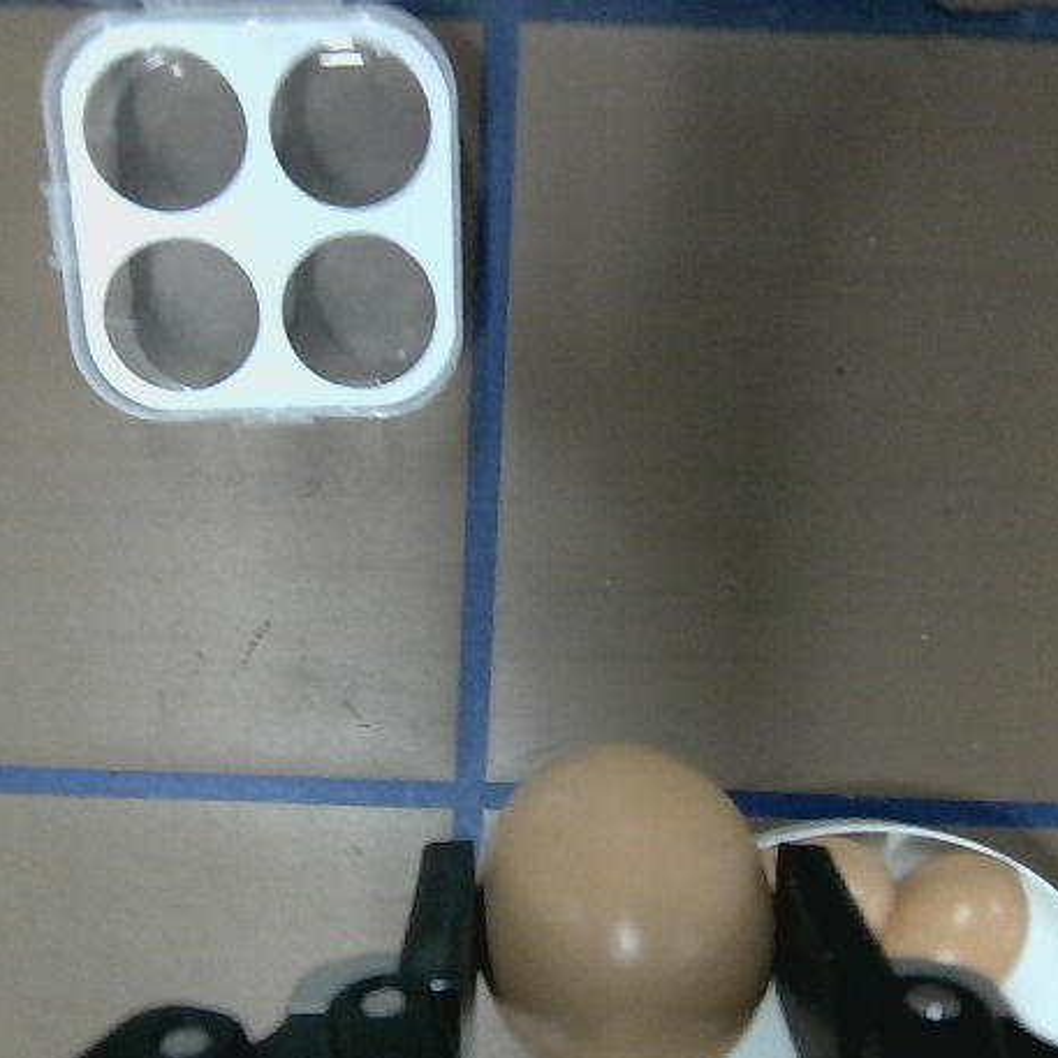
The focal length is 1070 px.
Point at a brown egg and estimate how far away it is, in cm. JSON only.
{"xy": [623, 885], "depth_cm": 13.7}
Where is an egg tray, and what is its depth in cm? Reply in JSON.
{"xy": [253, 186], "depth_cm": 26.9}
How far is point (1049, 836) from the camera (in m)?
0.348
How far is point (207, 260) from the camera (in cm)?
29.1
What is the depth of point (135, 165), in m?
0.287
